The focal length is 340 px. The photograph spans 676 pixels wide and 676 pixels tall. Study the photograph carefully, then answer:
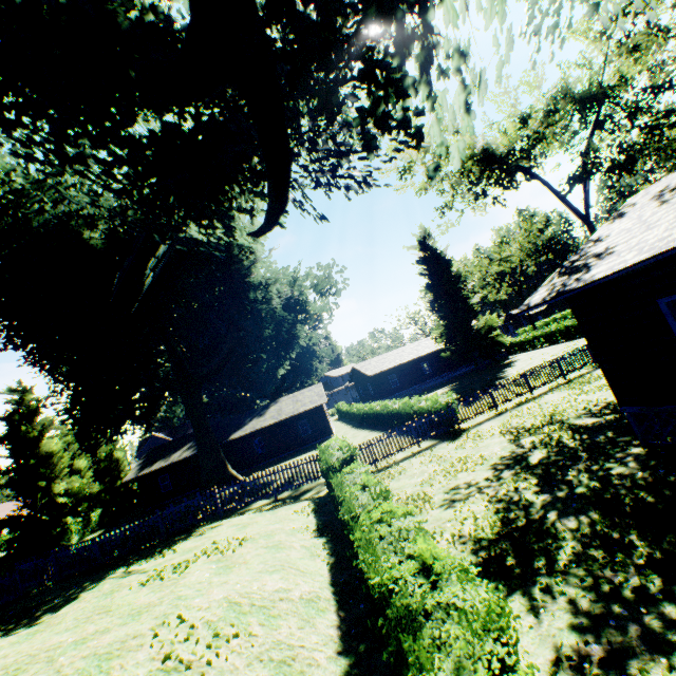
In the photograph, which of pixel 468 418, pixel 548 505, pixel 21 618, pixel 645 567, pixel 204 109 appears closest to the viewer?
pixel 645 567

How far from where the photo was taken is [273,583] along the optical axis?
7.31 meters

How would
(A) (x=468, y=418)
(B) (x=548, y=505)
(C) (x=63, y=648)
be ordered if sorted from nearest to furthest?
(C) (x=63, y=648) < (B) (x=548, y=505) < (A) (x=468, y=418)

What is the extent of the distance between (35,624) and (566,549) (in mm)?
11738

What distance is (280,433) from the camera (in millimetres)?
35156

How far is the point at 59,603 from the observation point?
29.1ft

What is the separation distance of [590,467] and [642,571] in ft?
14.1

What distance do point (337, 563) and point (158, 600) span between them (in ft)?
13.4

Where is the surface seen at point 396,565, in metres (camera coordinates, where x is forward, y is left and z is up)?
(4.75, -0.82, -3.20)

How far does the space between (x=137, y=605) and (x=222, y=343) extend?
25.2 metres

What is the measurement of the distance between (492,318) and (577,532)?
37424 mm

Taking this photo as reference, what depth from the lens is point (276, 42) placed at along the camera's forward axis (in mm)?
9102

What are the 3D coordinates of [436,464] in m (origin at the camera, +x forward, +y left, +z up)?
(13.88, -4.05, -5.18)

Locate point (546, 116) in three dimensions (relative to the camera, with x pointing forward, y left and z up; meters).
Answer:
(20.75, -12.81, 13.58)

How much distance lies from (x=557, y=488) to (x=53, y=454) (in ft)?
137

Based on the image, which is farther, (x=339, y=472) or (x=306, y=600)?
(x=339, y=472)

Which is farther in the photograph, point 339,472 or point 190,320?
point 190,320

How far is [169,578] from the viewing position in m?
8.29

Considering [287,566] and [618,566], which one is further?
[287,566]

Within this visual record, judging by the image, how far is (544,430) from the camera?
12.9 meters

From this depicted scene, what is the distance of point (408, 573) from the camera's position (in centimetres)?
451

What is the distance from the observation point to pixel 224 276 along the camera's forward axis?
24.3 meters

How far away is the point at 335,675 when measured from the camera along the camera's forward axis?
17.1 ft
